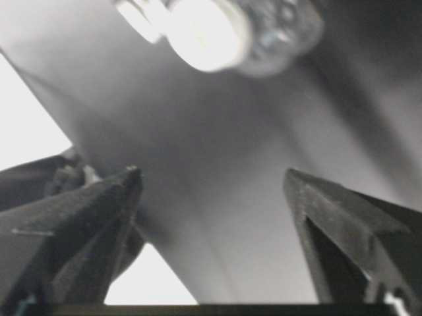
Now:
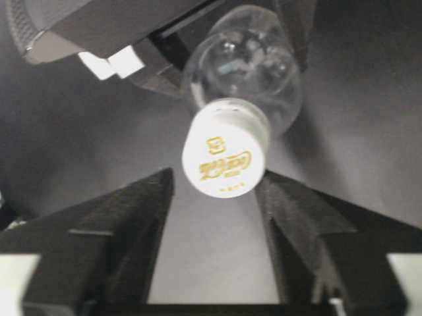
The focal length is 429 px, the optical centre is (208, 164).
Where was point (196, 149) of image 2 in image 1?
[183, 21]
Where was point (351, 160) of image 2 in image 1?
[401, 112]
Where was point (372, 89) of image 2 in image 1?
[409, 35]
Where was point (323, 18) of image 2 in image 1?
out of view
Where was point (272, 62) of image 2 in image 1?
out of view
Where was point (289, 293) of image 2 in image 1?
on the gripper
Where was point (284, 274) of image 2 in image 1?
on the gripper
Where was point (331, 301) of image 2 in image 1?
on the gripper
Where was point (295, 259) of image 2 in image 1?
on the gripper
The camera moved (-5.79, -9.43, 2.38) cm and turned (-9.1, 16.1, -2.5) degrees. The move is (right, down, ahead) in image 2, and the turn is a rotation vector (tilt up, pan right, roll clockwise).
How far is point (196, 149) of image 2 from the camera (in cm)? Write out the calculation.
In image 1: (183, 21)
Lens distortion: small
With the camera's turn undone = (183, 21) rotated by (9.1, -16.1, 2.5) degrees = (59, -75)
Shift in y = -75 - 149 = -224 px
Pixels from centre = -75 - 164 = -239 px
Depth = (focal length * move down - pixels from centre * move ahead) / shift = (429 * (-9.43) - (-239) * 2.38) / (-224) = (-4045.47 - (-568.82)) / (-224) = -3476.65 / (-224) = 15.5 cm
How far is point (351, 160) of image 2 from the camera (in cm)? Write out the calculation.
In image 1: (401, 112)
Lens distortion: small
With the camera's turn undone = (401, 112) rotated by (9.1, -16.1, 2.5) degrees = (276, 53)
Shift in y = 53 - 160 = -107 px
Pixels from centre = 53 - 164 = -111 px
Depth = (focal length * move down - pixels from centre * move ahead) / shift = (429 * (-9.43) - (-111) * 2.38) / (-107) = (-4045.47 - (-264.18)) / (-107) = -3781.29 / (-107) = 35.3 cm
